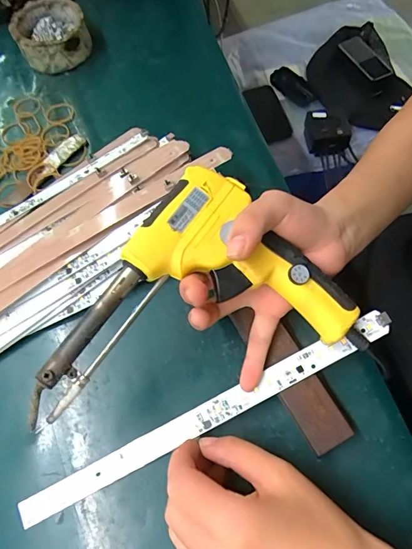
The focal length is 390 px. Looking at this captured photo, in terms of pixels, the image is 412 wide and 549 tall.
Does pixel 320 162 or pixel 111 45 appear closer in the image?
pixel 111 45

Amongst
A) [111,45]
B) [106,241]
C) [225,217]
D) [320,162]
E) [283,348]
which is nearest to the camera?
[225,217]

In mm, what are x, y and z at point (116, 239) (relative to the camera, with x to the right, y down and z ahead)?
(-74, -29, 321)

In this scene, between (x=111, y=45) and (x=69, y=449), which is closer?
(x=69, y=449)

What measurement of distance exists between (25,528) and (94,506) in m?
0.048

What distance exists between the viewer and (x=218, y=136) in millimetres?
388

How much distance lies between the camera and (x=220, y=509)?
0.661 feet

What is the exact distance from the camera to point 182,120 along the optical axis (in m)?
0.402

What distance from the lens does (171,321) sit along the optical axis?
1.043ft

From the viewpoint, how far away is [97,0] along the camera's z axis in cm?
51.1

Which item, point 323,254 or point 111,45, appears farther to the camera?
point 111,45

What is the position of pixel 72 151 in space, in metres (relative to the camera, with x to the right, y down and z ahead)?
(-0.137, -0.127, 0.398)

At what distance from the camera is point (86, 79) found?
1.483 feet

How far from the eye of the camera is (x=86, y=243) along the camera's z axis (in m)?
0.321

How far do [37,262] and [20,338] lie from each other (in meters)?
0.063

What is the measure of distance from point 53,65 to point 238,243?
0.364 metres

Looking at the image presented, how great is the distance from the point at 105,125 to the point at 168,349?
25.3 centimetres

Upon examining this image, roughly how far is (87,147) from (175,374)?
253 mm

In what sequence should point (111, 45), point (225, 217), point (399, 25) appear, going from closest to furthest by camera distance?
point (225, 217) < point (111, 45) < point (399, 25)

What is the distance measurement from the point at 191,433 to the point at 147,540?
0.073 m

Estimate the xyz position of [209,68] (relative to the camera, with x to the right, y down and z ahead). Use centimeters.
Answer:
(0.4, -22.2, 41.9)

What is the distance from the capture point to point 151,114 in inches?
16.15

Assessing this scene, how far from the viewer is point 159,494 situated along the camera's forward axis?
0.267 meters
